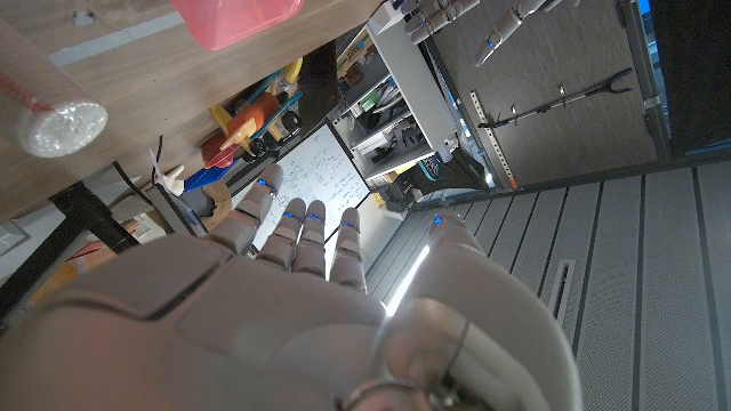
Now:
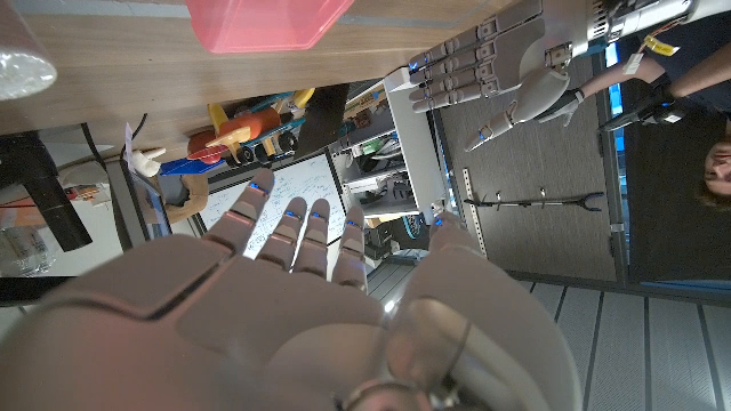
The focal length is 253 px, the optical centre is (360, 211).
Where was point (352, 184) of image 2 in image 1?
[360, 145]
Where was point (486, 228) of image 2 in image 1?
[506, 148]
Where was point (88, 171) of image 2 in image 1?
[127, 206]
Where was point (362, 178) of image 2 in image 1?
[369, 136]
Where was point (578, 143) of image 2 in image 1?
[594, 21]
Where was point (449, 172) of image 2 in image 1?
[456, 102]
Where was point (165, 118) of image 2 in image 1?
[177, 134]
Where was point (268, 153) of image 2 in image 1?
[277, 138]
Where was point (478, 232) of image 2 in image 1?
[498, 154]
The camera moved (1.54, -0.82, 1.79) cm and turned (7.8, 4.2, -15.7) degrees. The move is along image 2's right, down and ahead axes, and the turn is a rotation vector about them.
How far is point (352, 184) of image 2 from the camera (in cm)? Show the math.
Match in image 1: (360, 145)
Lens distortion: small
With the camera's turn undone = (360, 145) rotated by (-7.8, -4.2, 15.7) degrees = (355, 180)
Shift in y = 180 - 184 = -4 px, too small to triangulate
Depth by eye ≈ 223.7 cm
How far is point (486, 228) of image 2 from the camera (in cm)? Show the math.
Match in image 1: (506, 148)
Lens distortion: small
With the camera's turn undone = (506, 148) rotated by (-7.8, -4.2, 15.7) degrees = (487, 222)
Shift in y = 222 - 228 = -6 px, too small to triangulate
Depth by eye ≈ 194.5 cm
